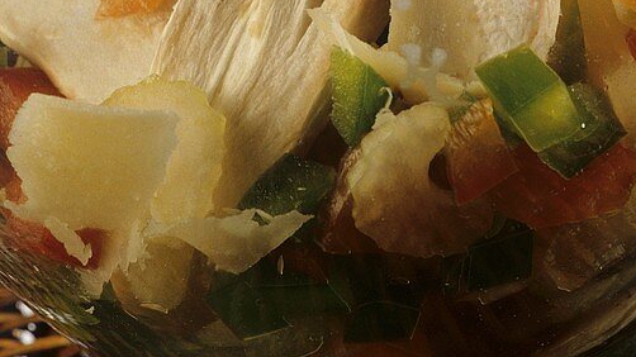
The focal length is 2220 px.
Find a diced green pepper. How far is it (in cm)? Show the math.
Position in the image: (266, 299)
Edge pixels: (207, 300), (335, 298)
Size in the image = sqrt((335 - 207)**2 + (300 - 298)**2) = 128 px
Actual size ~ 1.3 cm
Depth = focal length * actual size / size in the image = 2220 * 1.3 / 128 = 22.5 cm
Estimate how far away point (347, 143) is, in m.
0.219
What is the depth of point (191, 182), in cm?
21.8
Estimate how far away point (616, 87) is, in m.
0.224
